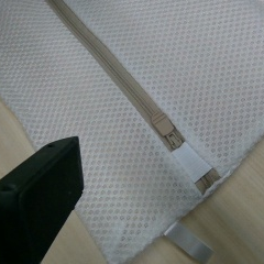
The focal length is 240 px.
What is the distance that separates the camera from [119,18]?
192 millimetres

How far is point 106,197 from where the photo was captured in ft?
0.54

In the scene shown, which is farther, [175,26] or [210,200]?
[175,26]

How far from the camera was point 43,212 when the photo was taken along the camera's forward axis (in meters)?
0.07

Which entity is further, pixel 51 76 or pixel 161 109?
pixel 51 76

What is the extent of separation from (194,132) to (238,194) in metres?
0.05

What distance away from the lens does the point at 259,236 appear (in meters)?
0.14

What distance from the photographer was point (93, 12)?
7.85 inches

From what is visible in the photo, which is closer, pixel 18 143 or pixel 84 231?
pixel 84 231

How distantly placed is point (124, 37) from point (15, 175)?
0.485 feet

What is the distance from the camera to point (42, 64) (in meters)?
0.20

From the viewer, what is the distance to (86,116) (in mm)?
180

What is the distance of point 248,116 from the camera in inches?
5.97

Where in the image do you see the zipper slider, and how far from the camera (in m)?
[165,129], 0.163 m

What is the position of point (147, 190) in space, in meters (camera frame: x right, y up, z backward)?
(0.011, -0.039, -0.158)

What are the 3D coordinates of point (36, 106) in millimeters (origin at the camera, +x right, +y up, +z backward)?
(-70, 19, -191)

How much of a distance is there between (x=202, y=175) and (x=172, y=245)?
0.05m

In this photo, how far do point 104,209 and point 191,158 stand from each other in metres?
0.07
